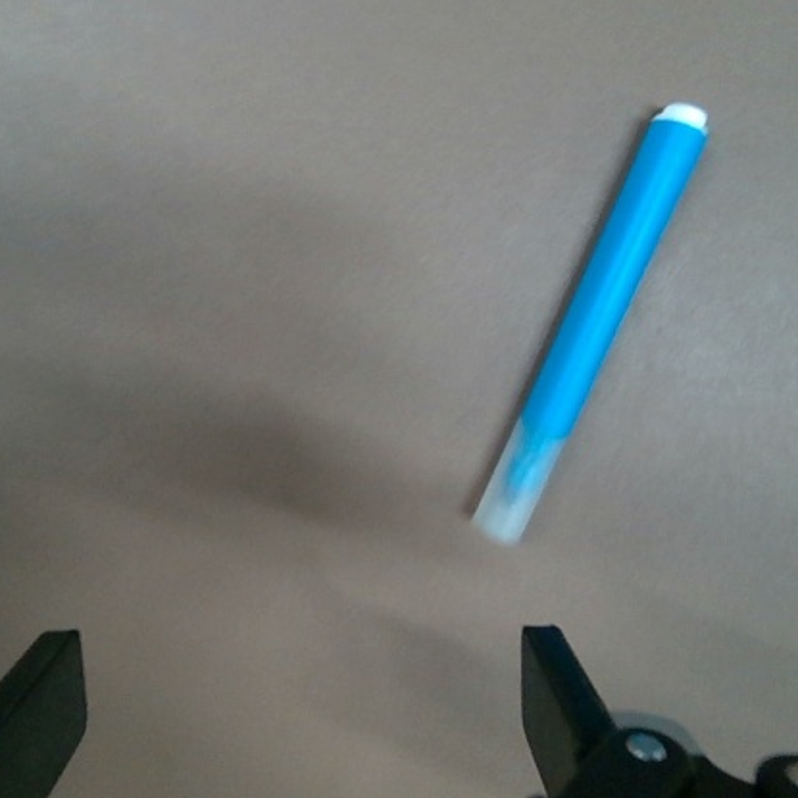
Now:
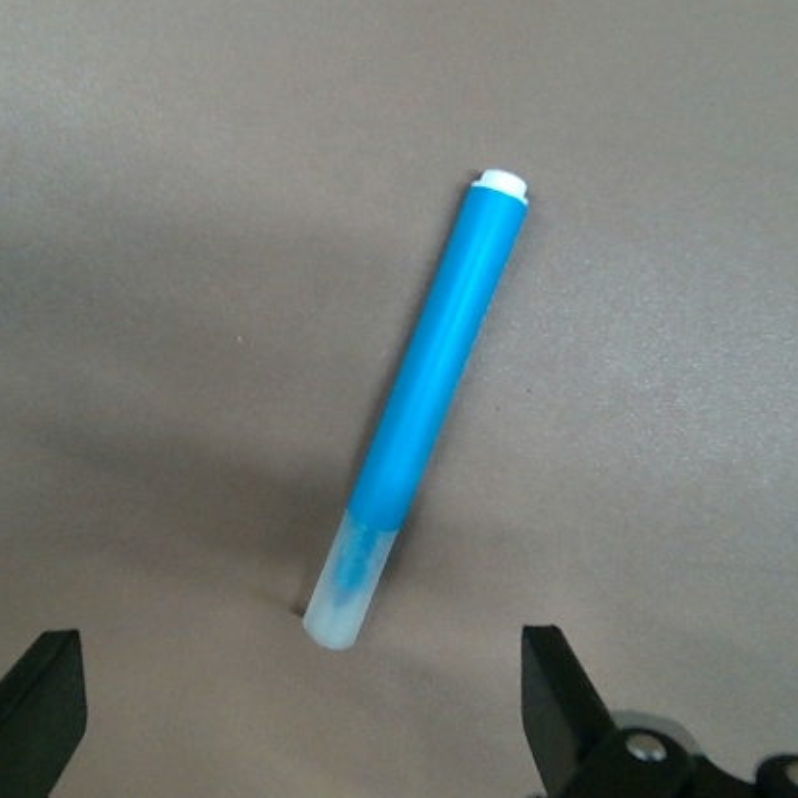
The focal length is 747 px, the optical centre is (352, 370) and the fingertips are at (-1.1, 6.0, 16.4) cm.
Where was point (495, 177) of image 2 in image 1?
[677, 111]
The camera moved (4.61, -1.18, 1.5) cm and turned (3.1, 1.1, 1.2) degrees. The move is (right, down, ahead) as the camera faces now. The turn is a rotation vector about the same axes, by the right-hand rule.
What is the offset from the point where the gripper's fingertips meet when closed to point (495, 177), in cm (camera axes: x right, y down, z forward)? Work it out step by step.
Same point in image 1: (677, 111)
Lens distortion: small
Corrected for the turn = (677, 111) rotated by (-3.1, -1.1, -1.2) degrees = (650, 151)
Parallax in x = 650 − 495 = 155 px
Pixels from centre = 650 − 352 = 298 px
Depth = (focal length × move right − pixels from centre × move ahead) ÷ parallax = (747 × 4.61 − 298 × 1.5) ÷ 155 = (3443.67 − 447) ÷ 155 = 2996.67 ÷ 155 = 19.3 cm
Right of the camera = (x − centre x) × depth ÷ focal length = (495 − 352) × 19.3 ÷ 747 = 3.7 cm
Down from the camera = (y − centre y) × depth ÷ focal length = (177 − 370) × 19.3 ÷ 747 = -5.0 cm
Offset = (right, down, depth) − fingertips = (3.7, -5.0, 19.3) − (-1.1, 6.0, 16.4) = (4.8, -11.0, 2.9) cm
If I closed now, would that point be between the fingertips? no
